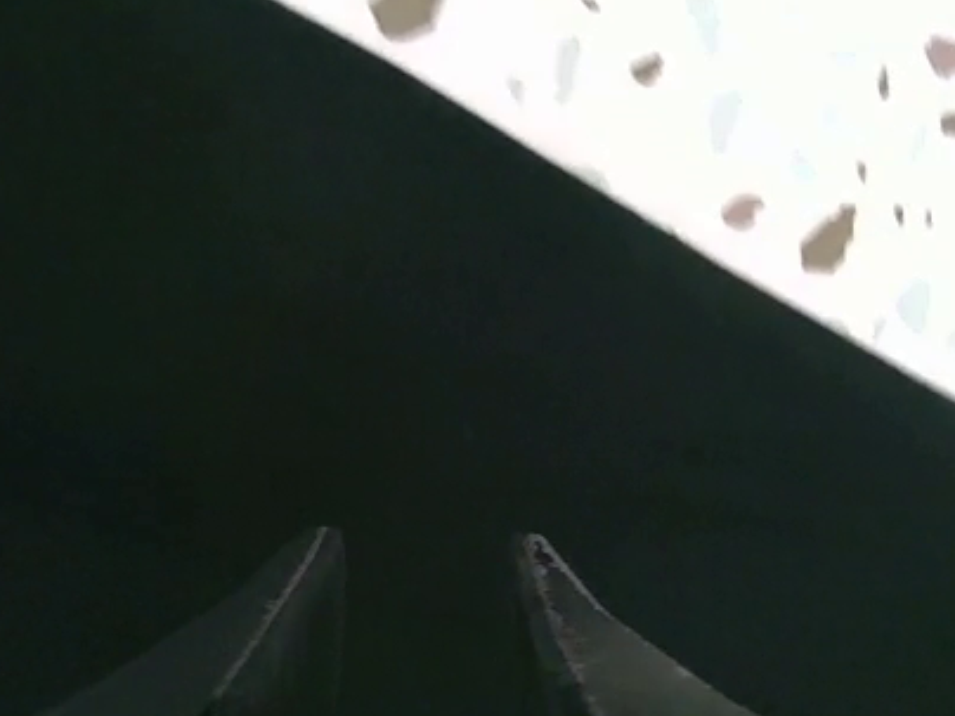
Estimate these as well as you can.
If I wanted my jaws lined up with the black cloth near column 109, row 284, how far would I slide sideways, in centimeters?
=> 7 centimeters to the left
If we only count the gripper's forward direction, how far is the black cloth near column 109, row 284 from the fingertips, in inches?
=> 3 inches
